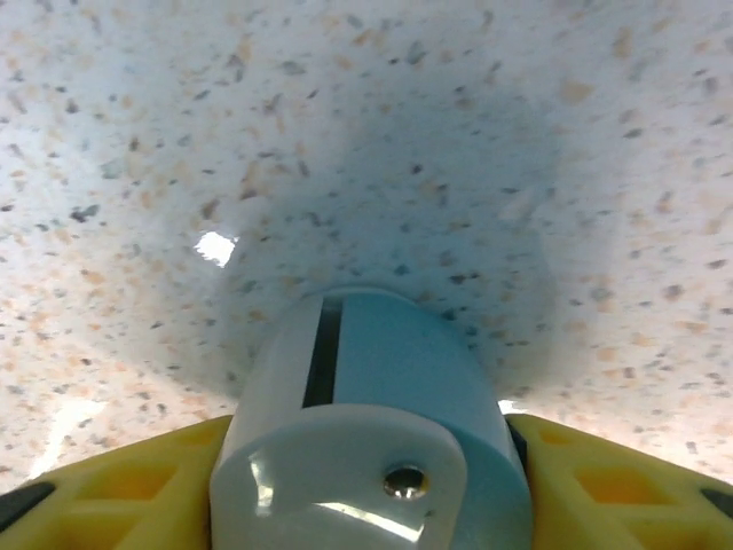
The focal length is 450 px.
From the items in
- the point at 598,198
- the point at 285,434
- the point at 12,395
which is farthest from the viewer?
the point at 12,395

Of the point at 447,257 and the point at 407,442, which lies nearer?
the point at 407,442

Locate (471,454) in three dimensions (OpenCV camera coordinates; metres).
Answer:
(0.015, 0.026, 0.065)

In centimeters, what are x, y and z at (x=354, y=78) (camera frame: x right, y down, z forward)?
(-0.2, -3.4, 7.7)

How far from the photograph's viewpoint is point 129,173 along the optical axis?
0.281 feet

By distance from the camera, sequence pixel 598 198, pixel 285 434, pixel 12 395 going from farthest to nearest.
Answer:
1. pixel 12 395
2. pixel 598 198
3. pixel 285 434

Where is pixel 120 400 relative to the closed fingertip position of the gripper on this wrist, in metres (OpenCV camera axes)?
(-0.060, -0.004, 0.013)

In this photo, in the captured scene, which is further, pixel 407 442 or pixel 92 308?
pixel 92 308

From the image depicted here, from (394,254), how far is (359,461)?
0.041m

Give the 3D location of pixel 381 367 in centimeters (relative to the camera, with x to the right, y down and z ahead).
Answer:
(0.2, 1.5, 7.1)

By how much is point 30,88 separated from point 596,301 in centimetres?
11.5

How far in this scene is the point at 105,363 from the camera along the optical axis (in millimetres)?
102

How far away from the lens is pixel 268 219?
8.7 cm

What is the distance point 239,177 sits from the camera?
0.278 feet

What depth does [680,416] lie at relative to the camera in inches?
3.87

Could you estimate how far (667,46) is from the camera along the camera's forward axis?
0.238 ft

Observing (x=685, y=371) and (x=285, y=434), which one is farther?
(x=685, y=371)

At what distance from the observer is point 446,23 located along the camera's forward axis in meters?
0.073

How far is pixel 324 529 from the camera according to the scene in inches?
2.57

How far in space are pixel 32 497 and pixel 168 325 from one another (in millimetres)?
42

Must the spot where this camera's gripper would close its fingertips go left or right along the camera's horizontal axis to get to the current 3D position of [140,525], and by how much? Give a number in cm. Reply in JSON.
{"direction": "left", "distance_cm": 2.9}

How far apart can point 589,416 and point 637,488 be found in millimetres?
32

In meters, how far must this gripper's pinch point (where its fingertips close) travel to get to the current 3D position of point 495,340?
0.033

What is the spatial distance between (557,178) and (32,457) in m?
0.142

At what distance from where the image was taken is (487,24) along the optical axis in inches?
2.87
